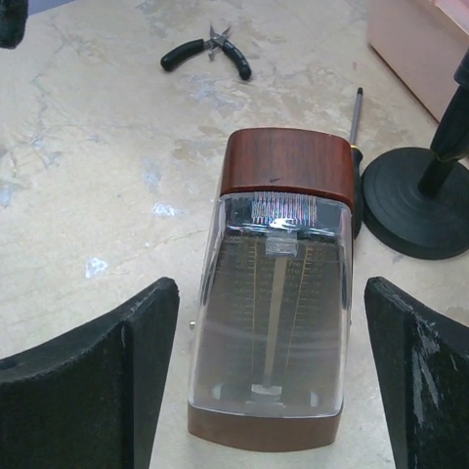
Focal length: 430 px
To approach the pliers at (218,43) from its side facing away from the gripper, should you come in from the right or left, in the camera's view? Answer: Left
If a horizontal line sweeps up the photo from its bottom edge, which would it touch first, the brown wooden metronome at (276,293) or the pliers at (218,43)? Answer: The brown wooden metronome
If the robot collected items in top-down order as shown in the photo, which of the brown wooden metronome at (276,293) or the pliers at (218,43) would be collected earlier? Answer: The pliers
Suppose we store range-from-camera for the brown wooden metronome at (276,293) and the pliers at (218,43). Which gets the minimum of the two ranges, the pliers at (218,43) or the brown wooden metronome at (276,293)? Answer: The brown wooden metronome
